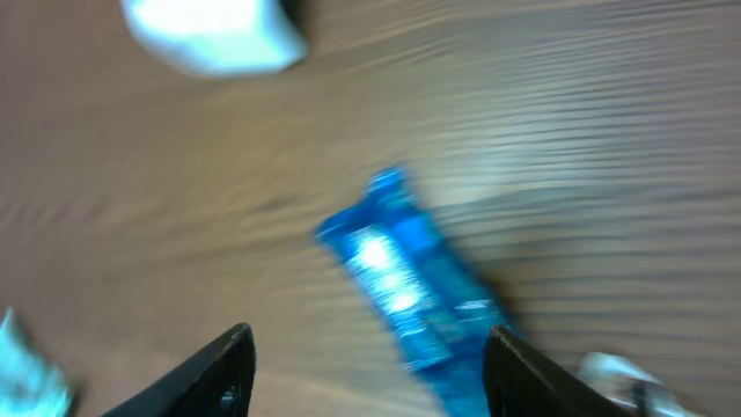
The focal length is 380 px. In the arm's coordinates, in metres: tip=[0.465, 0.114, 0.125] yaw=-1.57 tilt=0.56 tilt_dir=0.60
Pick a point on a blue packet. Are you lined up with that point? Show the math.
Blue packet: at (438, 308)
Going straight down, the gripper lands at: (438, 276)
Offset right in the image ≈ 0.001 m
Offset up in the image ≈ -0.016 m
Image right, in the arm's axes = (cos(yaw), sin(yaw)) = (cos(-1.57), sin(-1.57)) = (0.001, -1.000)
Image up, in the arm's axes = (-sin(yaw), cos(yaw)) = (1.000, 0.001)
Move = offset right · image right + offset up · image up = 0.001 · (0.001, -1.000) + (-0.016) · (1.000, 0.001) = (-0.016, -0.001) m
Target = tip + move = (0.465, 0.114) + (-0.016, -0.001) = (0.449, 0.113) m
Distance to move = √((-0.016)² + (-0.001)²) = 0.016 m
Lined up (within 0.02 m)? 0.016 < 0.02, so yes
